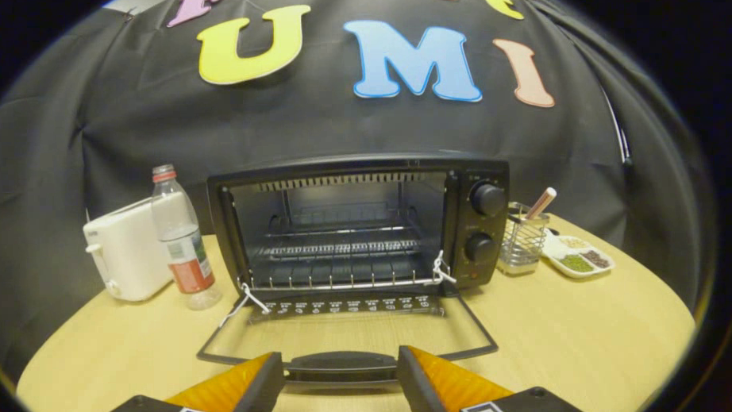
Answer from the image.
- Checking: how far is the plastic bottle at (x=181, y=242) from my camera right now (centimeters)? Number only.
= 26.6
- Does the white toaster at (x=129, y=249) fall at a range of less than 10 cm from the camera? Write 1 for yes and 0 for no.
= 0
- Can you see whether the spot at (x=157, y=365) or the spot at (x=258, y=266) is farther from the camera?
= spot at (x=258, y=266)
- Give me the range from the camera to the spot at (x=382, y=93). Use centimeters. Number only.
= 58.6
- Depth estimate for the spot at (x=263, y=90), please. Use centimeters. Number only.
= 54.8
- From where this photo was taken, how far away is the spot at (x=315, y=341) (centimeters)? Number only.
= 24.3
